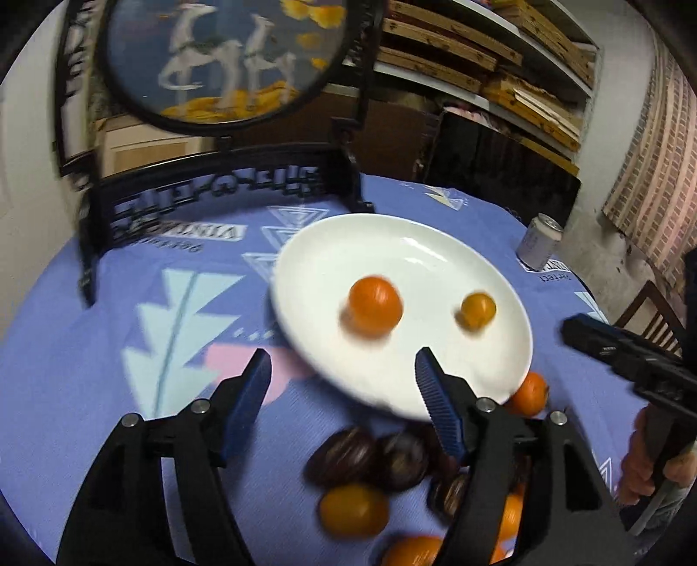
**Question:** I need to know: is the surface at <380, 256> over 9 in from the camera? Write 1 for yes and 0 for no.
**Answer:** 1

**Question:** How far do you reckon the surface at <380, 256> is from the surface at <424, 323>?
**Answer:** 3.9 in

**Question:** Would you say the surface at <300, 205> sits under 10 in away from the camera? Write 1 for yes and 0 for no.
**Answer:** 0

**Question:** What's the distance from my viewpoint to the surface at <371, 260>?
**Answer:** 11.8 in

